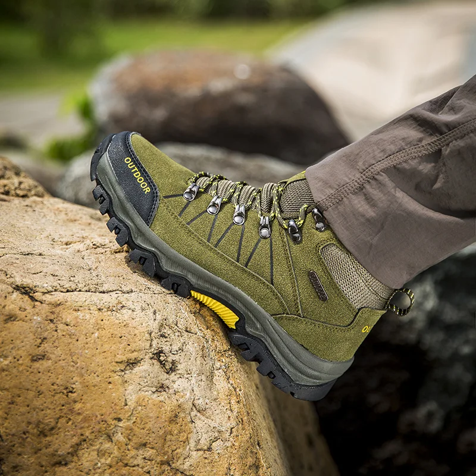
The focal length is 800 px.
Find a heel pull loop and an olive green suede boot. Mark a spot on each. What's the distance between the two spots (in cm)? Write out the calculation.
Heel pull loop: pixel (397, 307), depth ≈ 74.0 cm
Olive green suede boot: pixel (246, 260), depth ≈ 72.9 cm
Difference in the image plane ≈ 14.7 cm
Depth difference = 74.0 − 72.9 = 1.1 cm
Distance = √(difference in the image plane² + depth difference²) = √(14.7² + 1.1²) = 14.7 cm
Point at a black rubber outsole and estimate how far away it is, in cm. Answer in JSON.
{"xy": [184, 290], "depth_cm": 73.0}
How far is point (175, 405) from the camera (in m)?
0.68
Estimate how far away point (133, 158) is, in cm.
75.0
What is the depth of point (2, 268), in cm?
69.5
